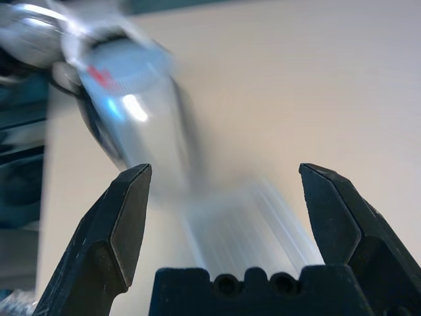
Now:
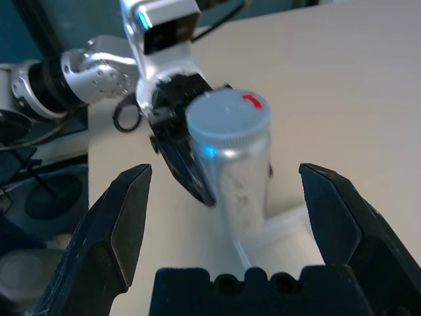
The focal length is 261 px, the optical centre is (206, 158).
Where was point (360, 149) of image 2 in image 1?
[321, 126]
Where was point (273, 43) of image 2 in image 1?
[246, 24]
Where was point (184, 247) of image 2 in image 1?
hidden
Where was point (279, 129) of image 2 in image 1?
[245, 107]
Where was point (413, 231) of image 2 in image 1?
hidden
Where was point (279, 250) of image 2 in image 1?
[233, 220]
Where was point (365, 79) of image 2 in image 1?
[332, 61]
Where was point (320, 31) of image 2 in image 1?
[294, 14]
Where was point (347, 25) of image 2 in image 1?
[321, 9]
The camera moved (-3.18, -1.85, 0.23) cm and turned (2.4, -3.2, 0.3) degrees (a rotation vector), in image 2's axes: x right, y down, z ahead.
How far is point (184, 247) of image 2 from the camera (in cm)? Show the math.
Match in image 1: hidden, so can't triangulate
Depth by eye ≈ 28.5 cm
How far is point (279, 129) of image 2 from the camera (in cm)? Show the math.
Match in image 1: (245, 107)
Lens distortion: small
Without the rotation = (245, 107) rotated by (-2.4, 3.2, -0.3) degrees = (259, 118)
Parallax in x = 259 - 279 = -20 px
Pixels from centre = 259 - 206 = 53 px
Depth = (focal length · move right - pixels from centre · move ahead) / parallax = (261 · (-3.18) - 53 · 0.23) / (-20) = (-829.98 - 12.19) / (-20) = -842.17 / (-20) = 42.1 cm
